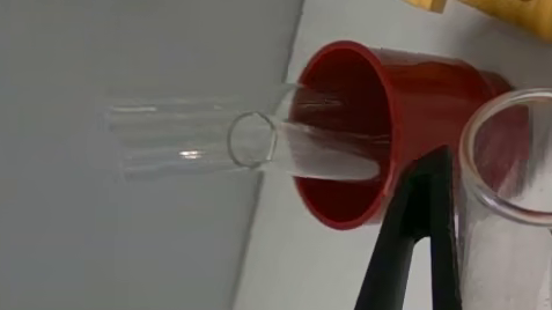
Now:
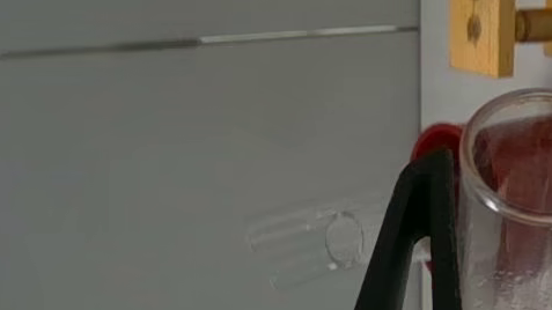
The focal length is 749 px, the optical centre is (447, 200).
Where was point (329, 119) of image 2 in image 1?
[201, 7]
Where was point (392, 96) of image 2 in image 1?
[274, 0]
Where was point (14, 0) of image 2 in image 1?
out of view
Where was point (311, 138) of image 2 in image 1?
[178, 22]
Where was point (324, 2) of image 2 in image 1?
out of view
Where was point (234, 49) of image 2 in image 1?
out of view
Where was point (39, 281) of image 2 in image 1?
out of view
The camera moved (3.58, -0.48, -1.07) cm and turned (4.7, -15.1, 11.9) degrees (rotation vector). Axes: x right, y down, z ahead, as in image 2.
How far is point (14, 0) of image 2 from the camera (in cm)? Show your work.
In image 1: out of view, so can't triangulate
Estimated depth ≈ 39.0 cm
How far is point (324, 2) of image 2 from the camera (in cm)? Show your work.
In image 1: out of view, so can't triangulate
Estimated depth ≈ 47.8 cm
